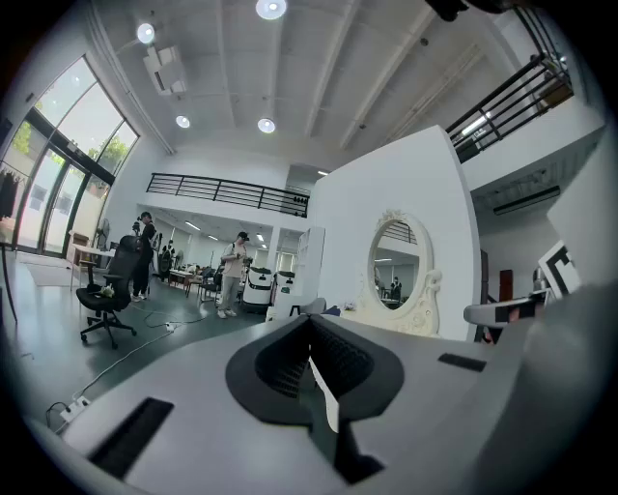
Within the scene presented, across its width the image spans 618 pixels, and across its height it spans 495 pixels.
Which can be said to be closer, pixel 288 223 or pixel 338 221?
pixel 338 221

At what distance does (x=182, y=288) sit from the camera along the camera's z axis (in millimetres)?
3486

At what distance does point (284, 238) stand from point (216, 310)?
2.898 m

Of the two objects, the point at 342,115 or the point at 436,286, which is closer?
the point at 436,286

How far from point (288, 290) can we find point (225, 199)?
353.9 centimetres

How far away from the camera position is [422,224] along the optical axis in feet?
2.227

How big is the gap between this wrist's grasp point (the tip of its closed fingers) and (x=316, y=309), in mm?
1927

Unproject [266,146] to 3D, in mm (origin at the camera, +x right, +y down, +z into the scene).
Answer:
(-1380, -3477, 4457)

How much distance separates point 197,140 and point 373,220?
6.484m

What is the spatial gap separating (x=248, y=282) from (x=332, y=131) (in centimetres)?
545.4

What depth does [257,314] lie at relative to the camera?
2980mm

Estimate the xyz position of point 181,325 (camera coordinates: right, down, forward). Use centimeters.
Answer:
(-187.0, 119.3, 161.6)

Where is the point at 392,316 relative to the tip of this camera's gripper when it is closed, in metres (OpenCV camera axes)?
(0.481, 0.351, 0.602)

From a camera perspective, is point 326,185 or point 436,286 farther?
point 326,185

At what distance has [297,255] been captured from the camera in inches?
123.00

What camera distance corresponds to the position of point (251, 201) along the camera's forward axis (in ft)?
13.863

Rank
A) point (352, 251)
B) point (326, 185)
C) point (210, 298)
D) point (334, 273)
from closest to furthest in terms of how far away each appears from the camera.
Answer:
point (352, 251)
point (334, 273)
point (326, 185)
point (210, 298)

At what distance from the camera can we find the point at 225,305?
2.653m

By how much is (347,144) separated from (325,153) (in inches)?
32.96

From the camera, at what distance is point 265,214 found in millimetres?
4279

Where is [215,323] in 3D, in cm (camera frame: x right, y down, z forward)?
(-152.3, 131.2, 205.6)

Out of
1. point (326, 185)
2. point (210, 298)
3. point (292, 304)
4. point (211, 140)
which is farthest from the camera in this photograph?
point (211, 140)

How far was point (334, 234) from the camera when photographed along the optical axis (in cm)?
200.5

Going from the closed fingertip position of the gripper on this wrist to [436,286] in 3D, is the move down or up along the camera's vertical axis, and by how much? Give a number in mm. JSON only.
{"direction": "down", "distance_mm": 136}

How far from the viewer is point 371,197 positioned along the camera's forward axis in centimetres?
124.6

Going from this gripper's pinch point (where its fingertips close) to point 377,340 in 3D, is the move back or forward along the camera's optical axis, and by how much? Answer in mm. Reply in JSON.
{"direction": "back", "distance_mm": 42}

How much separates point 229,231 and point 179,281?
238.9 cm
